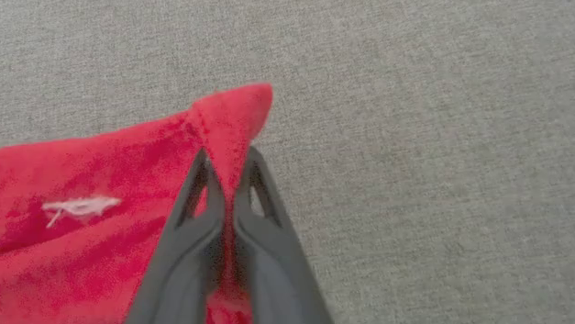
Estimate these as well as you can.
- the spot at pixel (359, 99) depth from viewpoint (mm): 201
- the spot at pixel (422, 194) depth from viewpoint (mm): 187
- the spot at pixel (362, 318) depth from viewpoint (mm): 176
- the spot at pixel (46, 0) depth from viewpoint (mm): 238
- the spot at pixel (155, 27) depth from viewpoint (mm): 222
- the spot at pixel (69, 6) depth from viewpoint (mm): 233
